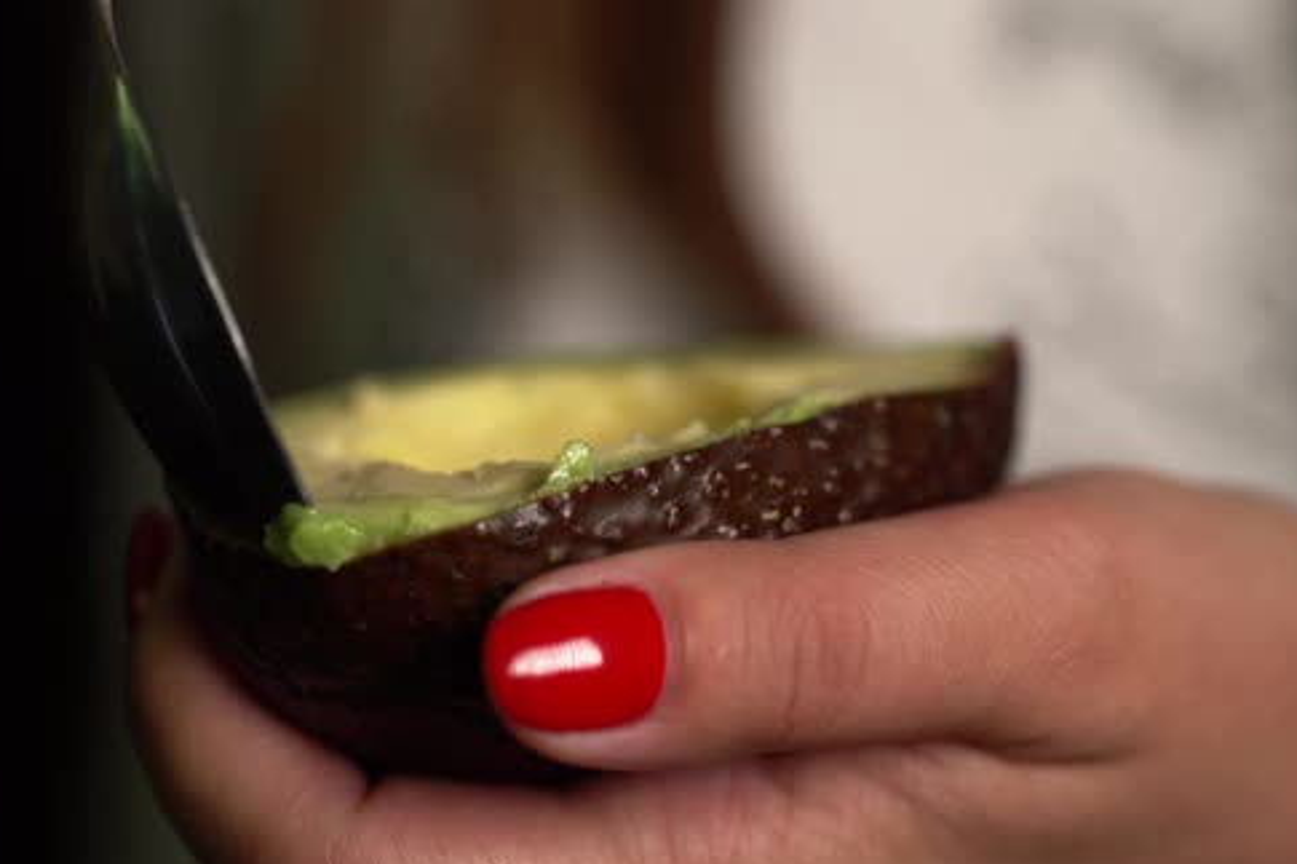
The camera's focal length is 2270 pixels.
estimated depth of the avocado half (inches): 9
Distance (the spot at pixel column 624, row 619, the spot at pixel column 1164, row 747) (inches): 3
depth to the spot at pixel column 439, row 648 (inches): 9
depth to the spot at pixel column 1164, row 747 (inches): 10
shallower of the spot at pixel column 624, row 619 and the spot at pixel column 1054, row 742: spot at pixel column 624, row 619
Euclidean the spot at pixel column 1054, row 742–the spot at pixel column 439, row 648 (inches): 3
